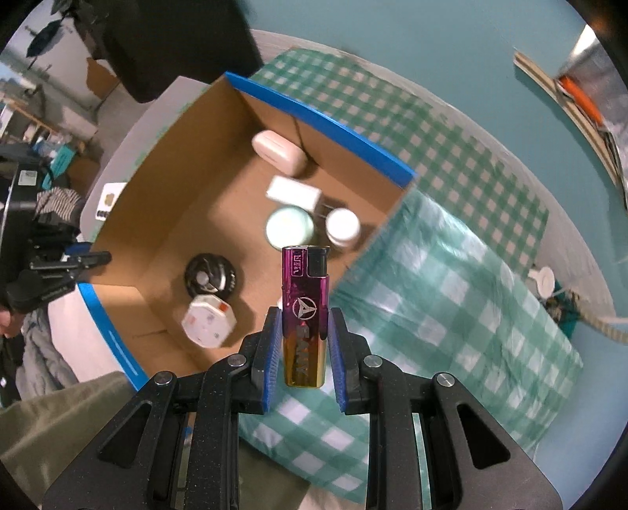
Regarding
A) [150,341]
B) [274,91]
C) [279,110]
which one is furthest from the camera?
[150,341]

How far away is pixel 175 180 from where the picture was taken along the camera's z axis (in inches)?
9.74

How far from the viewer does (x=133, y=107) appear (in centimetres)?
130.2

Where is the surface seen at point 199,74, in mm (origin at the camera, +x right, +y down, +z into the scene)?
(-485, -784, 742)

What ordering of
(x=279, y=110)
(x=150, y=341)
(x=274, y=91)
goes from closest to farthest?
1. (x=274, y=91)
2. (x=279, y=110)
3. (x=150, y=341)

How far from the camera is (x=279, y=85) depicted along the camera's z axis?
70.7 centimetres

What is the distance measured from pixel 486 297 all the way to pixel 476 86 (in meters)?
0.592

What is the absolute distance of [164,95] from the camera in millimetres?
343

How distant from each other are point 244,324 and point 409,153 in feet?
2.007

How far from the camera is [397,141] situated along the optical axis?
0.607 meters

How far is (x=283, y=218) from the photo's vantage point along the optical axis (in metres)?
0.214

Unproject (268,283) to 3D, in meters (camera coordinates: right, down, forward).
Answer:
(-0.052, 0.032, 0.271)

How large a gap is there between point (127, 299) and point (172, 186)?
0.545 ft

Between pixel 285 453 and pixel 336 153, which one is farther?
pixel 285 453

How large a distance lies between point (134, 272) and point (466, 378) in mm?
467

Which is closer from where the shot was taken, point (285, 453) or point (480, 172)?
point (285, 453)

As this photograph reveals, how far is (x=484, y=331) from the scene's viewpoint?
0.235m

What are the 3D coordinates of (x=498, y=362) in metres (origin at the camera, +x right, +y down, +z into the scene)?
(0.242, 0.140, 0.225)

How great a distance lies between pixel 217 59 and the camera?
74.4 cm

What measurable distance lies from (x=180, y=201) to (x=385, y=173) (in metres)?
0.251

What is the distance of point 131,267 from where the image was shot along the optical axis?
0.265 m

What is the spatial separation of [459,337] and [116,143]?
2250mm
